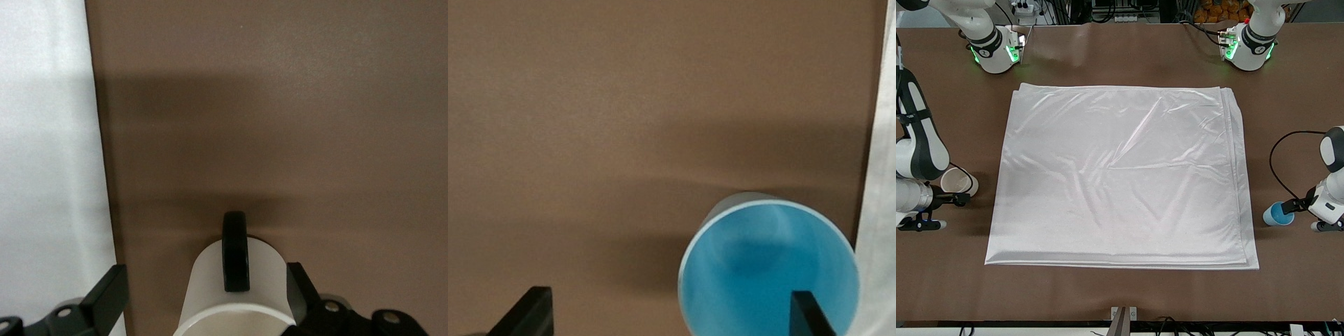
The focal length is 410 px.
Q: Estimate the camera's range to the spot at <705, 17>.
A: 237 mm
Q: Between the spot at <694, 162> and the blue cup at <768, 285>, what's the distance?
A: 85 mm
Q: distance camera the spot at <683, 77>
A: 242 mm
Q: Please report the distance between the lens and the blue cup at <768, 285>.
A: 237 mm
